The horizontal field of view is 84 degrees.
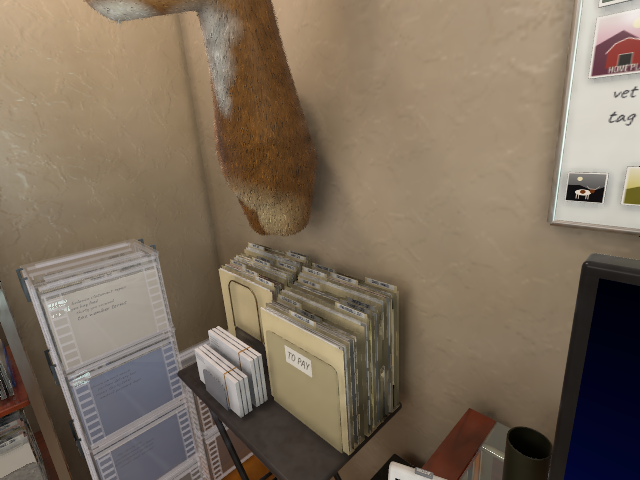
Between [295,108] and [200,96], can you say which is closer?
[295,108]

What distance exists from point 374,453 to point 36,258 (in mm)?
1328

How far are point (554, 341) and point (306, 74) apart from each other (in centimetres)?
88.3

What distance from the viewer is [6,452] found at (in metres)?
0.916

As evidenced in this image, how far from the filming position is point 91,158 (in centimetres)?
127.7

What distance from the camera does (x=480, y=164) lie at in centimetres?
72.5

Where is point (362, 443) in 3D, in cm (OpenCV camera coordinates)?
(10.6, 50.8, 89.2)

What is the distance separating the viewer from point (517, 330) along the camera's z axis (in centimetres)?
75.7

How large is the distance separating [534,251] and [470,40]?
42.2cm

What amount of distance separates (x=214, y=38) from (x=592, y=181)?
27.66 inches

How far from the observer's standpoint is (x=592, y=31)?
1.785 ft

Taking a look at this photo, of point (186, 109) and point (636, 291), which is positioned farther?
point (186, 109)

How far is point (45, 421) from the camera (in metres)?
0.944

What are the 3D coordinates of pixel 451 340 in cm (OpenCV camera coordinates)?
(32.4, 24.8, 88.2)

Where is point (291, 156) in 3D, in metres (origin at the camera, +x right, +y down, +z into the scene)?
(-0.064, -0.188, 0.807)

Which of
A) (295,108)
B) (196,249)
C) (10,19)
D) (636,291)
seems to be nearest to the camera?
(636,291)

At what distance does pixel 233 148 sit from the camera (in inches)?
30.71

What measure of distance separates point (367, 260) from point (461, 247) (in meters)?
0.285

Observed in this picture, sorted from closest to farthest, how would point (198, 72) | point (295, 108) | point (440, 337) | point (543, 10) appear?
point (543, 10) → point (295, 108) → point (440, 337) → point (198, 72)

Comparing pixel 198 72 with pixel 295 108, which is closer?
pixel 295 108

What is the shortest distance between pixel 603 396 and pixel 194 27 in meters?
1.574

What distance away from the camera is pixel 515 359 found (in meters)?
0.777

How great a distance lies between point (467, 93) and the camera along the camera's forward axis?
2.322ft
